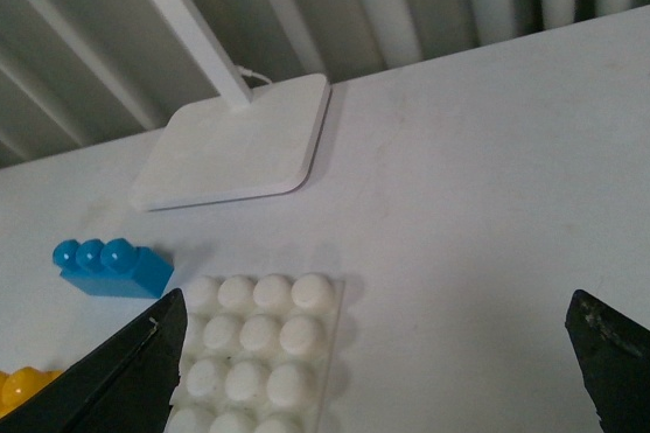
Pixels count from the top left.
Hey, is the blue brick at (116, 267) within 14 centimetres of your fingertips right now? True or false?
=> False
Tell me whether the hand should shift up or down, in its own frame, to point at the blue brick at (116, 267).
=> Down
